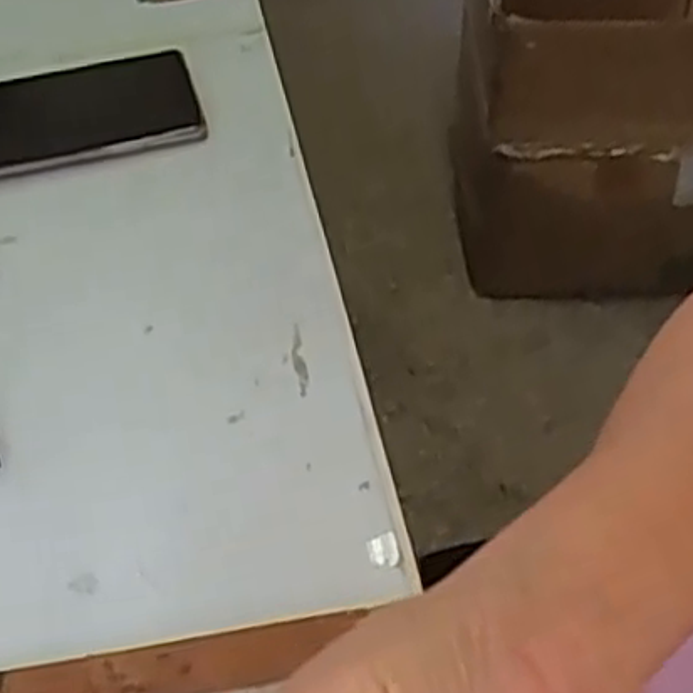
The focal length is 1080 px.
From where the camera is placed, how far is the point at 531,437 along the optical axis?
137.1cm

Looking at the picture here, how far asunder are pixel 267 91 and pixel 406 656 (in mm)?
440

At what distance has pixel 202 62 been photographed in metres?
0.634

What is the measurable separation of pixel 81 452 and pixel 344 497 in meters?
0.126

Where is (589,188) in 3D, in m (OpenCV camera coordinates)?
(0.299, -0.194, 1.348)

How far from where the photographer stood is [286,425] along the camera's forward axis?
48.7cm

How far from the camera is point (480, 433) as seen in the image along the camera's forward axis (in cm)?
137.6

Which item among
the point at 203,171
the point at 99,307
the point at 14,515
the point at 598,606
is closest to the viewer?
the point at 598,606

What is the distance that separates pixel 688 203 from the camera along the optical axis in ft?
4.484

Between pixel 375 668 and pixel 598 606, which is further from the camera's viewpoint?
pixel 598 606

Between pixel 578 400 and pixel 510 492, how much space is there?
0.555 feet

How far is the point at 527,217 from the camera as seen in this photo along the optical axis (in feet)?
4.527

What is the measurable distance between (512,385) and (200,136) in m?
0.867

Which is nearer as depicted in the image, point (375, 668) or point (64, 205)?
point (375, 668)

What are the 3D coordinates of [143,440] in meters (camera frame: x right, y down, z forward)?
(-0.094, 0.043, 0.496)

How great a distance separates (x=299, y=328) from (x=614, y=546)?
253 millimetres

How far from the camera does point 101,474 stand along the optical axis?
493mm

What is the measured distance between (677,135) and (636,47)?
0.457 ft

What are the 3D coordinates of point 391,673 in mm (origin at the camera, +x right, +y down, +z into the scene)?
(10, 70, 232)

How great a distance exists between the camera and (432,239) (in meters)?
1.592

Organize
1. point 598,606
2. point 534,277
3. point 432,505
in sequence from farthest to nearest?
point 534,277
point 432,505
point 598,606

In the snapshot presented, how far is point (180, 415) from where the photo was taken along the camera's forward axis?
1.634 ft

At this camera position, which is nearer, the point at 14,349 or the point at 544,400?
the point at 14,349
